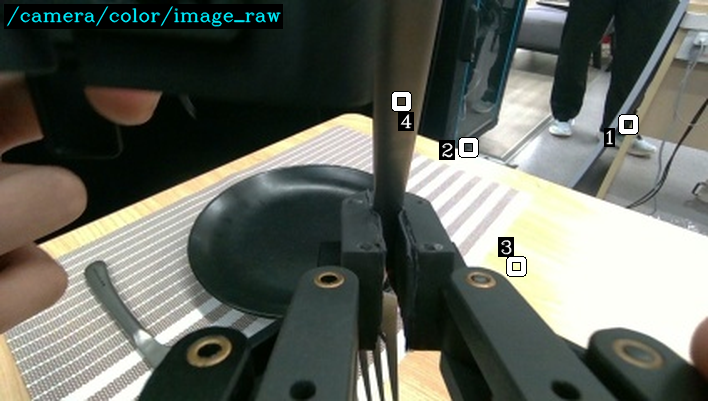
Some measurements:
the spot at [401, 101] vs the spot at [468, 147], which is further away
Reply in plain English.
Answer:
Looks like the spot at [468, 147].
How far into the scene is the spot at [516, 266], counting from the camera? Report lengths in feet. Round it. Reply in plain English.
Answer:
Roughly 1 foot from the viewpoint.
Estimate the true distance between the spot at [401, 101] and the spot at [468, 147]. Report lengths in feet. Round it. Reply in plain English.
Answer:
About 6 feet, straight-line.
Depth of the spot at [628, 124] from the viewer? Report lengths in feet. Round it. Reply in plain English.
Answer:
5 feet or so.
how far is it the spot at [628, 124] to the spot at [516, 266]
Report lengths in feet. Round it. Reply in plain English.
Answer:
Roughly 5 feet.
